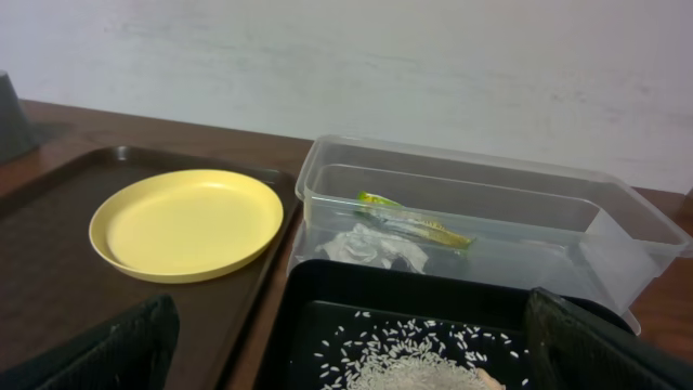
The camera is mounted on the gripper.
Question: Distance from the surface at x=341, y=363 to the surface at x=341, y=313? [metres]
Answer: It's about 0.047 metres.

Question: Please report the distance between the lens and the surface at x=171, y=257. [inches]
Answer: 13.2 inches.

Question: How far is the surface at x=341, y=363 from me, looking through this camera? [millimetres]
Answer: The camera is 264 millimetres from the surface at x=341, y=363.

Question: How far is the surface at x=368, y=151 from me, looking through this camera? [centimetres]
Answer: About 36.9 centimetres from the camera.

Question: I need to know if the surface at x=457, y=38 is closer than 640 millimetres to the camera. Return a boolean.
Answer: True

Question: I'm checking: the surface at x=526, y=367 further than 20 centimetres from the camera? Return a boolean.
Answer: True

